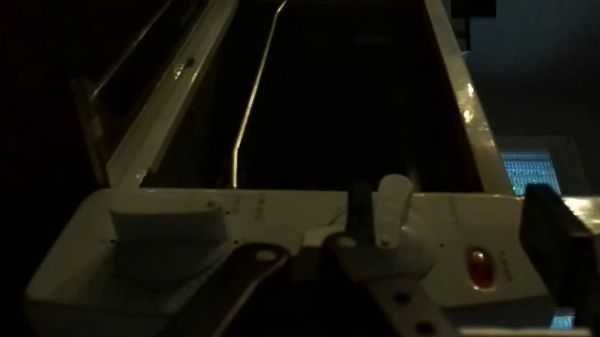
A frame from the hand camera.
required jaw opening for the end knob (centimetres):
4
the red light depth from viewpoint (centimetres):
18
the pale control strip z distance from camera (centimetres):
20
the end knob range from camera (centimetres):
18
